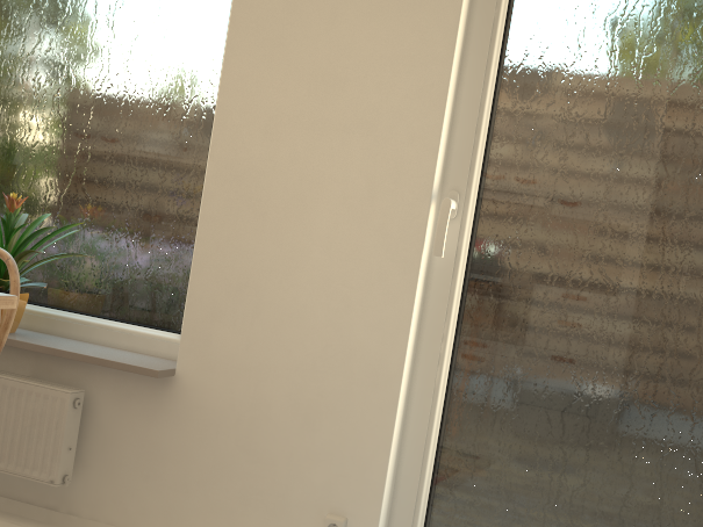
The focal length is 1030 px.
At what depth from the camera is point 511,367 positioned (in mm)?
2751

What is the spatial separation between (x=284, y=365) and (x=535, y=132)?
933 millimetres

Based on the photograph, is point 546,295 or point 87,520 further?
point 87,520

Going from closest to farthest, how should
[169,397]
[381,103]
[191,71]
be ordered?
1. [381,103]
2. [169,397]
3. [191,71]

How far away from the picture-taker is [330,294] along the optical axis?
2.82 m

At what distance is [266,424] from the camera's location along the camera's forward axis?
2870 mm

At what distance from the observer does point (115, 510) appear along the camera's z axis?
3.03 m

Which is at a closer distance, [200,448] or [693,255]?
[693,255]

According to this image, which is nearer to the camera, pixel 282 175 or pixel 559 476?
pixel 559 476

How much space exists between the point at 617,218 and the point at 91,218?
64.6 inches

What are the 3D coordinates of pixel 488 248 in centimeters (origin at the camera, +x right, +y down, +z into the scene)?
(37, -4, 278)

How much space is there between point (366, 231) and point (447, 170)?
0.28 metres

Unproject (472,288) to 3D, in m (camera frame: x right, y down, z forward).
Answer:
(0.33, 0.07, 2.80)

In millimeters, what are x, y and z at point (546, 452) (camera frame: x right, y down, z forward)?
(519, 503, 2710)

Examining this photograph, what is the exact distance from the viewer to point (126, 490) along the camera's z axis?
3021 mm

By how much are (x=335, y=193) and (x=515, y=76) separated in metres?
0.58

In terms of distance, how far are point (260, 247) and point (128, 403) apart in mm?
612

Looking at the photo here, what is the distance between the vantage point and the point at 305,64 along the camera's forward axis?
2865mm

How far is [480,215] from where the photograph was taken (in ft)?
9.17

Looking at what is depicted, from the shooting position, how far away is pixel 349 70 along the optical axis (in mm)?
2818

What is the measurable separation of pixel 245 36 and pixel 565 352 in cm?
125

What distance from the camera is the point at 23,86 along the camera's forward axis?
3402mm

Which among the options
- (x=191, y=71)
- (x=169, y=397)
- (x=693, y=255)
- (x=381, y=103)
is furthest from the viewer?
(x=191, y=71)
